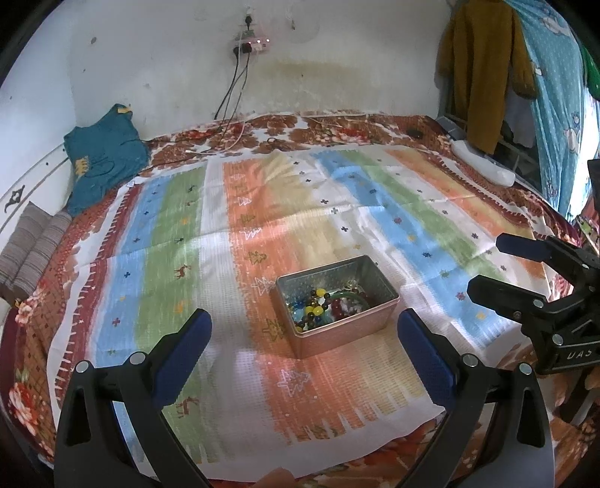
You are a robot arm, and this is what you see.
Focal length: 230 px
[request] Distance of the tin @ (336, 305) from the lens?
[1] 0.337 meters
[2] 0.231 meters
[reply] [1]
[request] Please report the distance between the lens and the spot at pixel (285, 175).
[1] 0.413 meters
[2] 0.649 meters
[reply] [2]
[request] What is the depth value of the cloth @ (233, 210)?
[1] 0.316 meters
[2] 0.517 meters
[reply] [2]
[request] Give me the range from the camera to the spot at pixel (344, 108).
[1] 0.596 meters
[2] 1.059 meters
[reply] [2]
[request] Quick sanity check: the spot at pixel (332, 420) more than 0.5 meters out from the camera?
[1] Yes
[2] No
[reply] [2]
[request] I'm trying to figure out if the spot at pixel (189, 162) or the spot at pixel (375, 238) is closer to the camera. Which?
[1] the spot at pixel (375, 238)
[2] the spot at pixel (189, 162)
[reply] [1]
